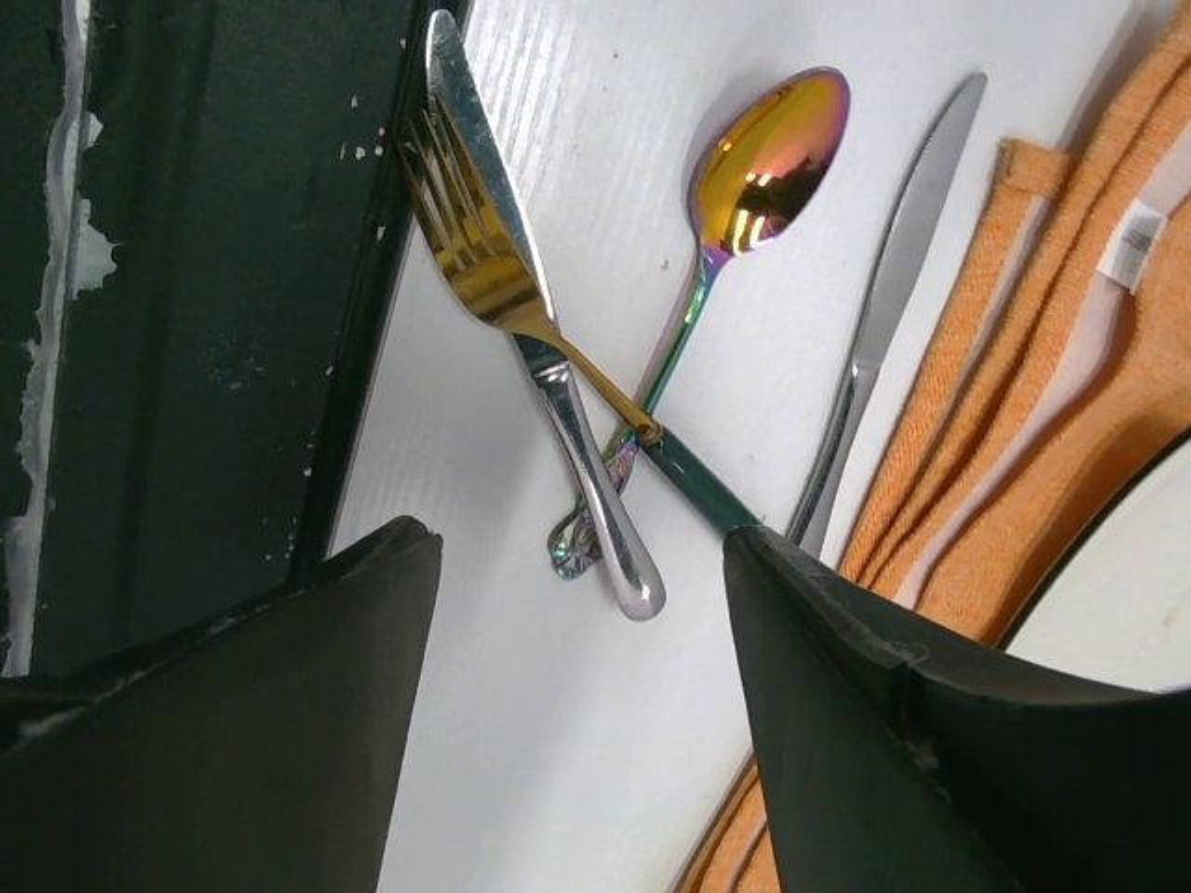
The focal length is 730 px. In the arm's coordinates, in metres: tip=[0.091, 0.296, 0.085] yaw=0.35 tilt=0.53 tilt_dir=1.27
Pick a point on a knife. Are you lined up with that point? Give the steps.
Knife: pixel (923, 194)
Going straight down, the gripper lands at: (499, 401)
Offset right in the image ≈ 0.135 m
Offset up in the image ≈ 0.053 m
Image right, in the arm's axes = (cos(yaw), sin(yaw)) = (cos(0.35), sin(0.35)) = (0.939, 0.343)
Image up, in the arm's axes = (-sin(yaw), cos(yaw)) = (-0.343, 0.939)
Move = offset right × image right + offset up × image up = 0.135 × (0.939, 0.343) + 0.053 × (-0.343, 0.939) = (0.109, 0.096) m
Goal = tip + move = (0.091, 0.296) + (0.109, 0.096) = (0.200, 0.392) m
Distance to move = √(0.109² + 0.096²) = 0.145 m
Lined up (within 0.02 m)? 0.145 ≥ 0.02, so no
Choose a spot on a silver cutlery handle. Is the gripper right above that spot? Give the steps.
Silver cutlery handle: pixel (639, 585)
Going straight down, the gripper lands at: (499, 401)
Offset right in the image ≈ 0.043 m
Offset up in the image ≈ -0.070 m
Image right, in the arm's axes = (cos(yaw), sin(yaw)) = (cos(0.35), sin(0.35)) = (0.939, 0.343)
Image up, in the arm's axes = (-sin(yaw), cos(yaw)) = (-0.343, 0.939)
Move = offset right × image right + offset up × image up = 0.043 × (0.939, 0.343) + (-0.070) × (-0.343, 0.939) = (0.064, -0.051) m
Goal = tip + move = (0.091, 0.296) + (0.064, -0.051) = (0.155, 0.245) m
Distance to move = √(0.064² + (-0.051)²) = 0.082 m
Lined up (within 0.02 m)? 0.082 ≥ 0.02, so no
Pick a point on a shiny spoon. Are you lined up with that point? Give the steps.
Shiny spoon: pixel (758, 175)
Going straight down, the gripper lands at: (499, 401)
Offset right in the image ≈ 0.068 m
Offset up in the image ≈ 0.061 m
Image right, in the arm's axes = (cos(yaw), sin(yaw)) = (cos(0.35), sin(0.35)) = (0.939, 0.343)
Image up, in the arm's axes = (-sin(yaw), cos(yaw)) = (-0.343, 0.939)
Move = offset right × image right + offset up × image up = 0.068 × (0.939, 0.343) + 0.061 × (-0.343, 0.939) = (0.043, 0.081) m
Goal = tip + move = (0.091, 0.296) + (0.043, 0.081) = (0.134, 0.377) m
Distance to move = √(0.043² + 0.081²) = 0.092 m
Lined up (within 0.02 m)? 0.092 ≥ 0.02, so no
